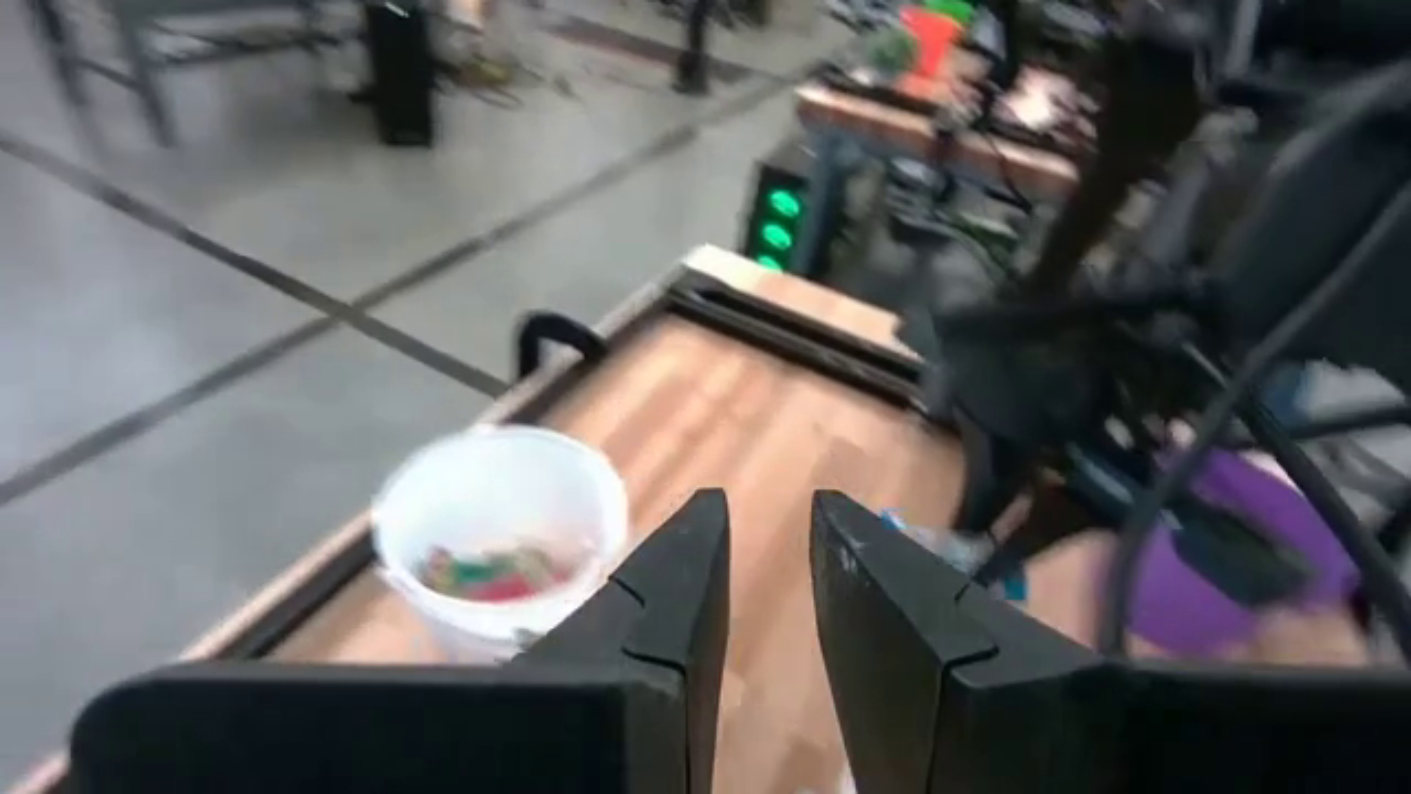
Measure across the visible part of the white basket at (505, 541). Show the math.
Physical size: about 15.0 cm
Edge pixels: (417, 608), (582, 443)
Size in pixels = sqrt((582 - 417)^2 + (608 - 443)^2) = 233 px
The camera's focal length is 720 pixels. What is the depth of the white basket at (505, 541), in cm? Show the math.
Distance from the camera = focal length * physical size / size in pixels = 720 * 15.0 / 233 = 46.4 cm
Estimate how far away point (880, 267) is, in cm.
271.2
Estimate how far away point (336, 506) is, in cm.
163.7
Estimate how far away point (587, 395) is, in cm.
71.1
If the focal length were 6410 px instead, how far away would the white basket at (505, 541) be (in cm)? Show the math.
Distance from the camera = focal length * physical size / size in pixels = 6410 * 15.0 / 233 = 412.7 cm
